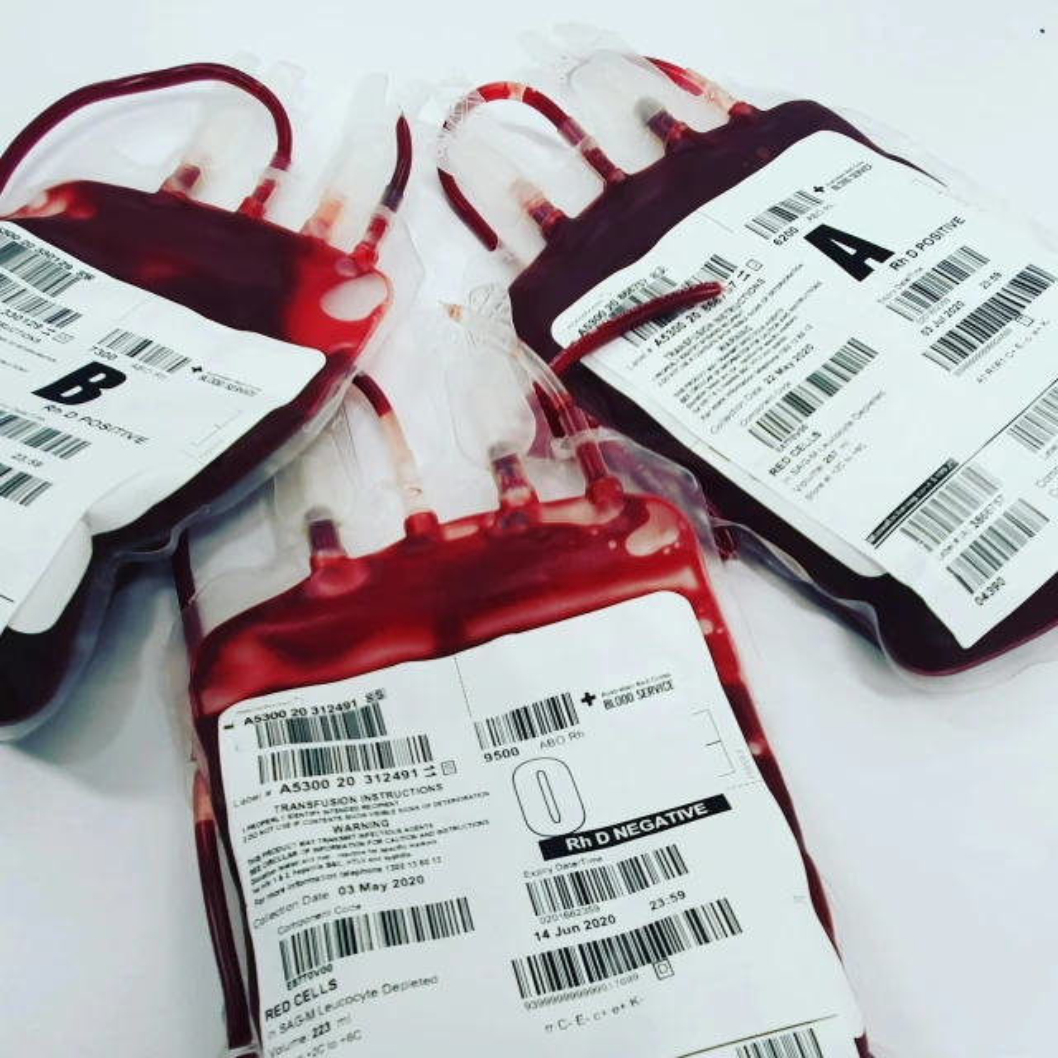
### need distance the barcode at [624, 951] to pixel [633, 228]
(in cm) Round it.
Roughly 20 cm in a straight line.

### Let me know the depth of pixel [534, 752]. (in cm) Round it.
It's roughly 35 cm from the lens.

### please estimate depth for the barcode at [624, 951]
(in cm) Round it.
Estimated at 32 cm.

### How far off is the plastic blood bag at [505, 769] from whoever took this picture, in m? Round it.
Roughly 0.34 m from the viewpoint.

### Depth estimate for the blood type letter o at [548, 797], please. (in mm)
It's roughly 340 mm from the lens.

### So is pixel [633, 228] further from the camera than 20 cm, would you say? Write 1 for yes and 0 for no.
1

